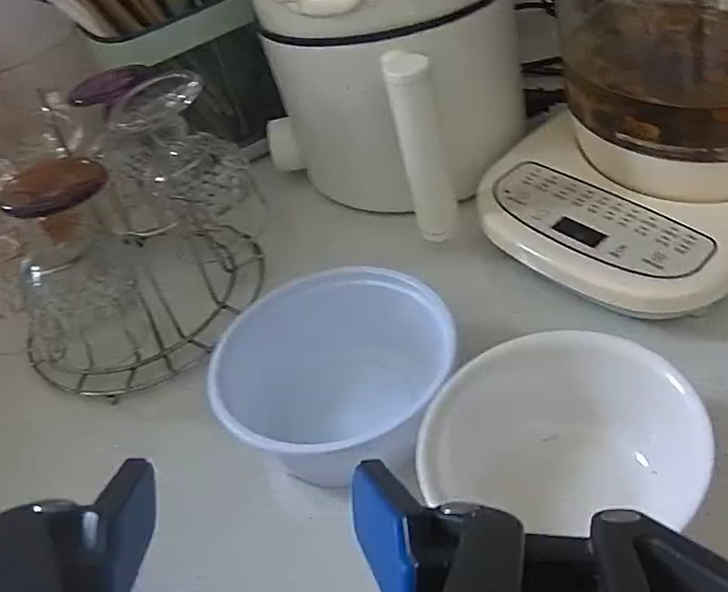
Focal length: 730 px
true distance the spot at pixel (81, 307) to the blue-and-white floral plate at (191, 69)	can't see any blue-and-white floral plate
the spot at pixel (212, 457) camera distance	37.0 centimeters
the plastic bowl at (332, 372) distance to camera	39.6 centimeters
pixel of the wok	can't see any wok
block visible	no
